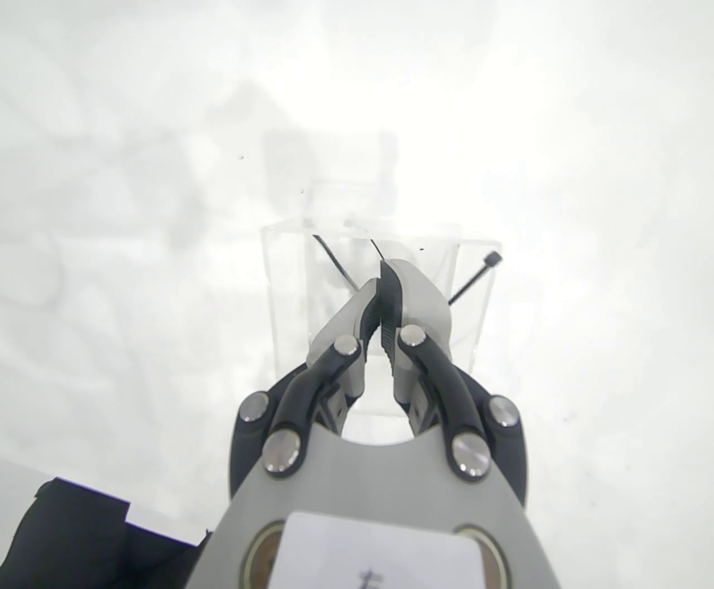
Question: What is the Euclidean distance between pixel x=553, y=120 and pixel x=598, y=504? Use mm.
Answer: The Euclidean distance from pixel x=553, y=120 to pixel x=598, y=504 measures 294 mm.

Question: Compare the depth of pixel x=120, y=216 and pixel x=598, y=504. Which is farther?
Answer: Between pixel x=598, y=504 and pixel x=120, y=216, the one that lies farther from the camera is pixel x=598, y=504.

Question: Where along the depth axis is pixel x=553, y=120, counting from the camera? Use mm.
Answer: Pixel x=553, y=120 appears at a camera distance of 118 mm.

Question: How much more remote from the camera is pixel x=589, y=318 than pixel x=531, y=124? Use mm.
Answer: The depth gap between pixel x=531, y=124 and the farther pixel x=589, y=318 is 32 mm.

Question: What distance separates pixel x=124, y=232 from the camera? Use mm.
Answer: The camera's distance to pixel x=124, y=232 comes out to 140 mm.

Question: Say whether pixel x=589, y=175 is located less than 100 mm from the camera that shot this. Yes or no?
Answer: No

